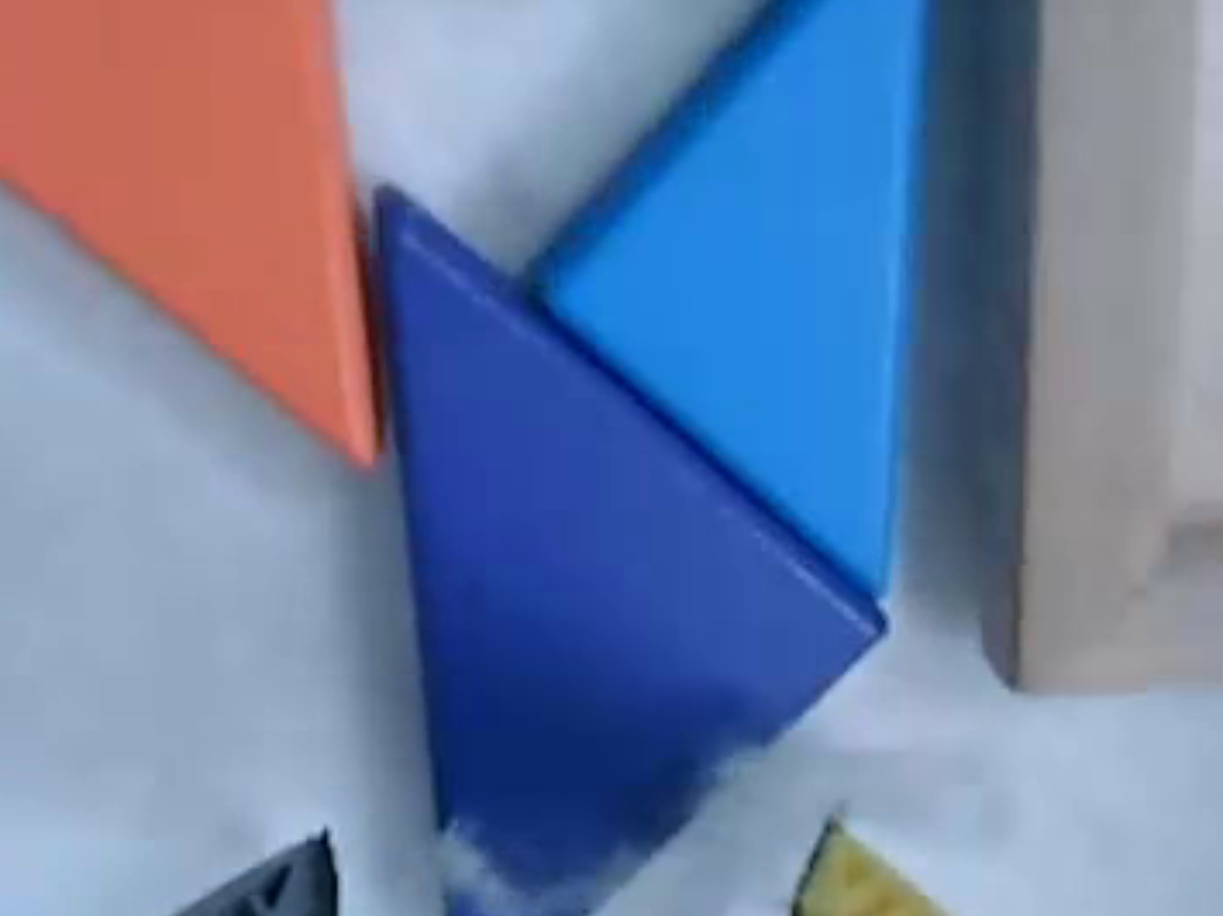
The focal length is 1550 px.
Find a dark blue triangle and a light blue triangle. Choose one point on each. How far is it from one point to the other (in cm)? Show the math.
Dark blue triangle: pixel (587, 604), depth ≈ 11.4 cm
Light blue triangle: pixel (776, 277), depth ≈ 10.5 cm
Offset across the image ≈ 2.5 cm
Depth offset = 11.4 - 10.5 = 0.9 cm
Distance = √(offset across the image² + depth offset²) = √(2.5² + 0.9²) = 2.7 cm
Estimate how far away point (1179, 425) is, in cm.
11.7
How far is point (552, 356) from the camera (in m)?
0.106
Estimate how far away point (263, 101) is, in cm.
9.8
